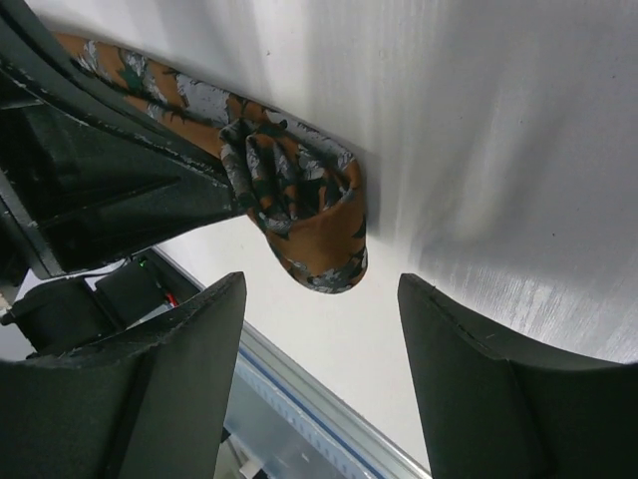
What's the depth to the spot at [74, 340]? Approximately 0.365 meters
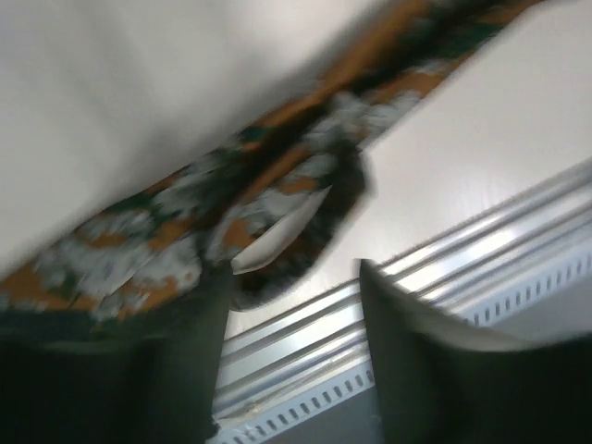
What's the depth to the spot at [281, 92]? Approximately 0.192 meters
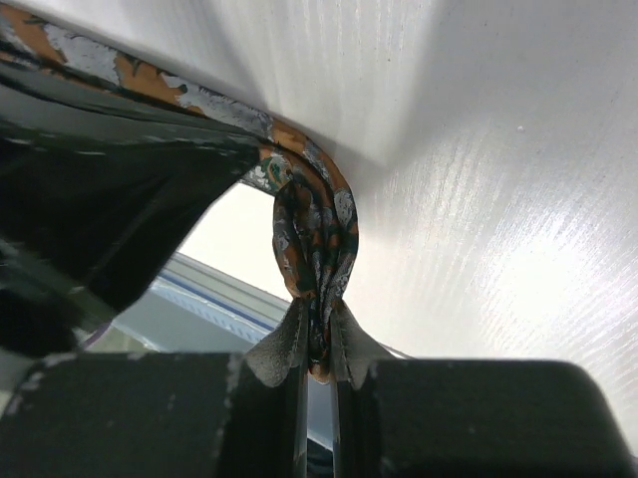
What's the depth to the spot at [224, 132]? Approximately 0.136 meters
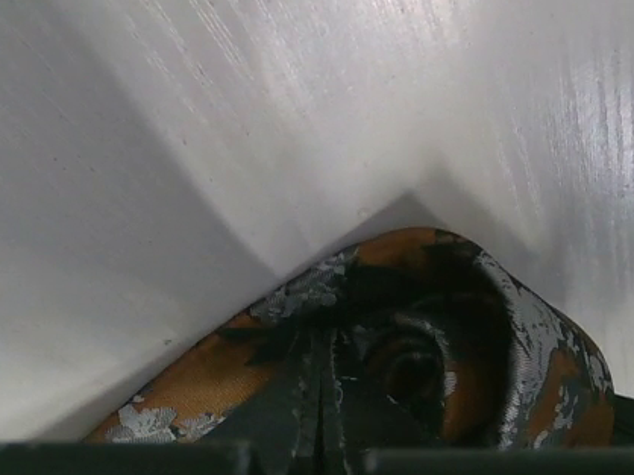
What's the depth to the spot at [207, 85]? Approximately 0.099 meters
